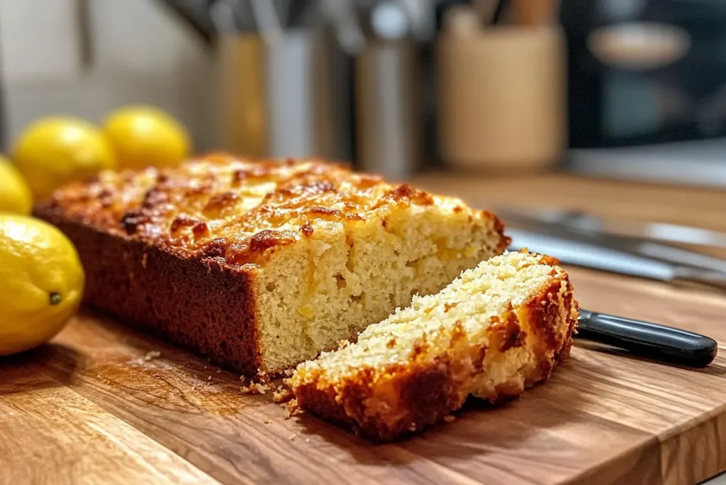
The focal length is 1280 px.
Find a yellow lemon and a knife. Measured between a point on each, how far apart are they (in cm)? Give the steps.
Yellow lemon: pixel (60, 153), depth ≈ 80.7 cm
Knife: pixel (647, 339), depth ≈ 53.6 cm
Difference in the image plane ≈ 32.6 cm
Depth difference = 80.7 − 53.6 = 27.1 cm
Total distance = √(difference in the image plane² + depth difference²) = √(32.6² + 27.1²) = 42.4 cm
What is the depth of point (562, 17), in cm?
102.8
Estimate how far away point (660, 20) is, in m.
0.949
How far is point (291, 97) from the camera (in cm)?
96.1
